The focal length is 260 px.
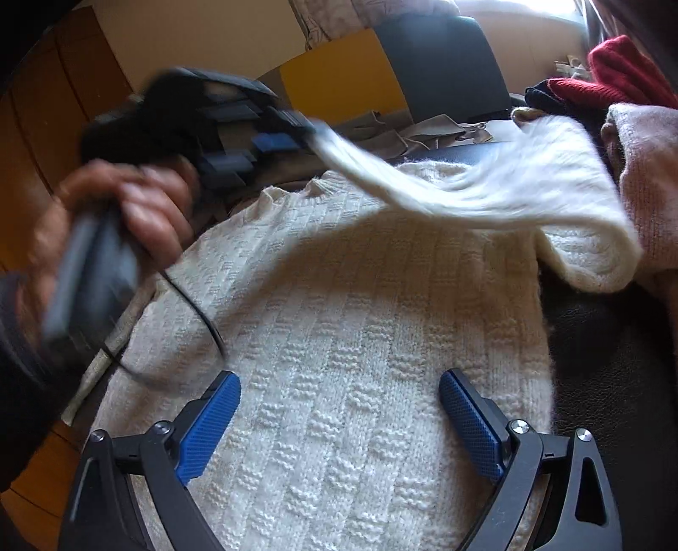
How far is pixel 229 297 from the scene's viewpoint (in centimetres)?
22.9

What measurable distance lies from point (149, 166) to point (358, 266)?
15.5 cm

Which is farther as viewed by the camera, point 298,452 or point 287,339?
point 287,339

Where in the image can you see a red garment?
[627, 72]

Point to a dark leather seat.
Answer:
(602, 373)

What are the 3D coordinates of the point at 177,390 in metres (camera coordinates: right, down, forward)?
(-0.137, 0.082, 0.181)

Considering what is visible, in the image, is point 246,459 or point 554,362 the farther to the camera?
point 246,459

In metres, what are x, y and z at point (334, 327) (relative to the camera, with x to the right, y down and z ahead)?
(-0.002, 0.020, 0.158)

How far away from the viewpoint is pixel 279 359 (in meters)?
0.158

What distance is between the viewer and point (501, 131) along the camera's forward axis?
47.9 centimetres

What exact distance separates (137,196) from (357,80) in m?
0.879

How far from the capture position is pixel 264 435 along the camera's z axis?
0.416 feet

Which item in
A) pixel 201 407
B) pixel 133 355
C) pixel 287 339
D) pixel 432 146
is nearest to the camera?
pixel 201 407

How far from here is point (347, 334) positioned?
0.151 meters

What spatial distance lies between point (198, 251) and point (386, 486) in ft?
1.261

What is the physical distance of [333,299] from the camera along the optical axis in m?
0.175

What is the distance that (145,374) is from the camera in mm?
218

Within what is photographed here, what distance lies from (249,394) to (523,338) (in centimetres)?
16.1

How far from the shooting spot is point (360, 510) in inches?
3.17
